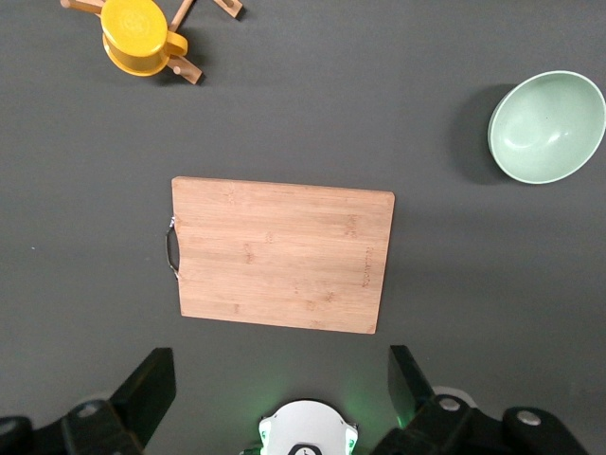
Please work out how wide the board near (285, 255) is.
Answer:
322mm
